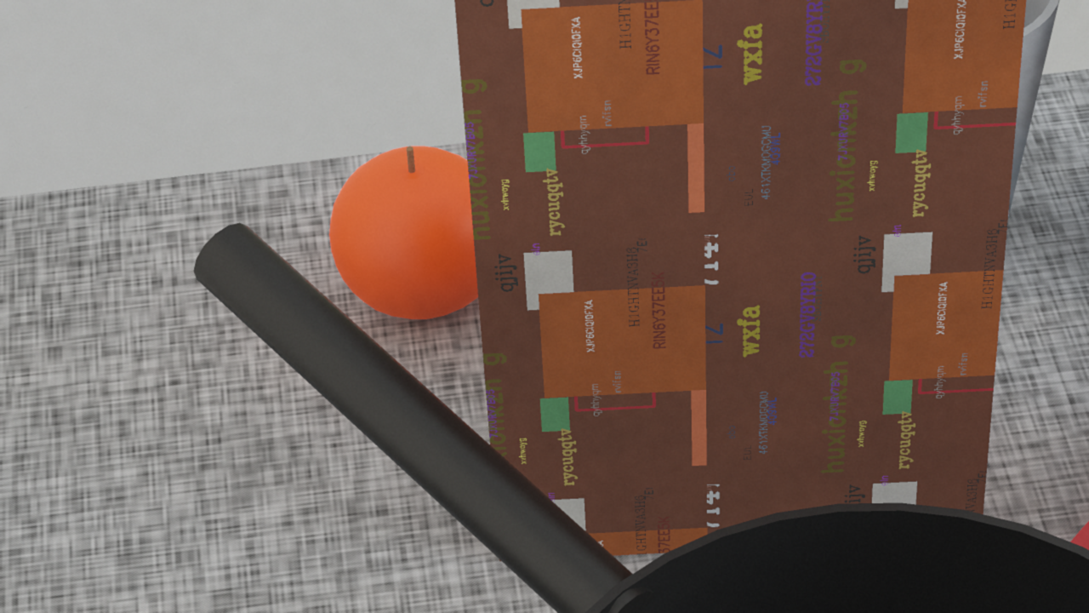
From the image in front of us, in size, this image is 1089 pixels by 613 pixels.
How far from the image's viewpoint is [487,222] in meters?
0.869

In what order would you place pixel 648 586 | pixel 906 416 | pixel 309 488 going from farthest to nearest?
pixel 309 488
pixel 906 416
pixel 648 586

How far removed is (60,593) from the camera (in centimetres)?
96.9

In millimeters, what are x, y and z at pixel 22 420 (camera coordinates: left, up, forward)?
(181, -39, 1029)

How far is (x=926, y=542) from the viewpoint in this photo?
0.830m

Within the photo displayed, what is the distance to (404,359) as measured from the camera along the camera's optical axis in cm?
104.2

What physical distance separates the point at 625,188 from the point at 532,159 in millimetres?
30

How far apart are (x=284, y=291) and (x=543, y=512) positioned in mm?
106

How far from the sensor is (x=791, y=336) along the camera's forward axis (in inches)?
35.60

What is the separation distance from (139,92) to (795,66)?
1494 millimetres

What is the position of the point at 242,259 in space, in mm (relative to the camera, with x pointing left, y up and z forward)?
(88, 14, 870)

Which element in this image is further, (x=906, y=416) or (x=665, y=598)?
(x=906, y=416)

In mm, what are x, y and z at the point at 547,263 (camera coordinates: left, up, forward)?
(-1, 13, 881)

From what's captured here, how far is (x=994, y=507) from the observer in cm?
97.9

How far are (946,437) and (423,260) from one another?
0.196 m

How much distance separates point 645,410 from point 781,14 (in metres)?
0.157

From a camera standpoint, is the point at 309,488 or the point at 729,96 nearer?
the point at 729,96

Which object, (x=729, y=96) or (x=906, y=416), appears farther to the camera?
(x=906, y=416)

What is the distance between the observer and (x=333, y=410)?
1.025 meters

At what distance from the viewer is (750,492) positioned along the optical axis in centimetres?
95.1

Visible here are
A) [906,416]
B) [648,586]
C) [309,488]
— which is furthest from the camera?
[309,488]

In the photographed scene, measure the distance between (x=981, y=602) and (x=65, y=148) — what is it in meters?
1.484

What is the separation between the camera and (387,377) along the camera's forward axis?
84.7 cm
